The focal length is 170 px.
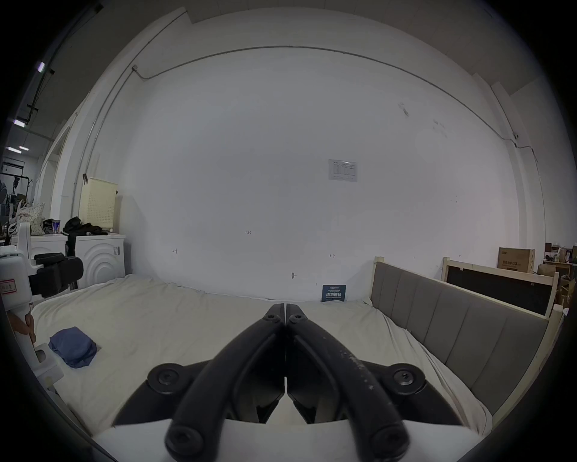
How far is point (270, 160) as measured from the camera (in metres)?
1.203

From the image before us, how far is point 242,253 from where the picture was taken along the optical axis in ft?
3.942

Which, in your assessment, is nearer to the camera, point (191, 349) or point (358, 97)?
point (191, 349)

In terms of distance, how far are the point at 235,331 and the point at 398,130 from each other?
1.962m

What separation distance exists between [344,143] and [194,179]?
1240 millimetres

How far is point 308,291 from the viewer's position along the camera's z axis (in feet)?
3.926

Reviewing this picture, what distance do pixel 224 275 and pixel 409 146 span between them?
196.3 centimetres

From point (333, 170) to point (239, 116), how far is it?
3.004 feet

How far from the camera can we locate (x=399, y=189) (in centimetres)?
119.8

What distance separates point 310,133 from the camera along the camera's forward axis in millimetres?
1202

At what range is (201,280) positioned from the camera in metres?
1.200

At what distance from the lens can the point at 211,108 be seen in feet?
3.953

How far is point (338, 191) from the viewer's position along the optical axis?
1201 millimetres

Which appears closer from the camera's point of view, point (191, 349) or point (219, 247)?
point (191, 349)

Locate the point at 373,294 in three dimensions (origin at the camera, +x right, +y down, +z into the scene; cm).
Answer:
(58.7, 43.4, 103.9)

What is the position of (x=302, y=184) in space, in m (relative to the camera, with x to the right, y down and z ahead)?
(0.096, -0.342, 1.202)

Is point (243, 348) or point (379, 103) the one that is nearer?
point (243, 348)

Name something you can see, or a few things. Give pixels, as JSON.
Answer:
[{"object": "brown box", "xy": [515, 264]}]
